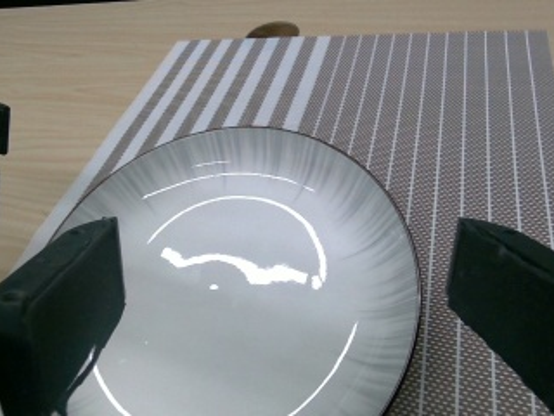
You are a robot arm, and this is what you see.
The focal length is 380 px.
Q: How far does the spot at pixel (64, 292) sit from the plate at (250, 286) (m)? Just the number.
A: 0.135
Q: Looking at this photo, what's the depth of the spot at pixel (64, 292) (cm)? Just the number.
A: 6.3
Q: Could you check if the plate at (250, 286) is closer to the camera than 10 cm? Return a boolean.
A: false
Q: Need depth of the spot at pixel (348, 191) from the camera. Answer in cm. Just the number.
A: 19.1
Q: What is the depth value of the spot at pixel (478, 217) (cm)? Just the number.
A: 19.8
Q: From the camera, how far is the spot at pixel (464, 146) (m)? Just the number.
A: 0.226
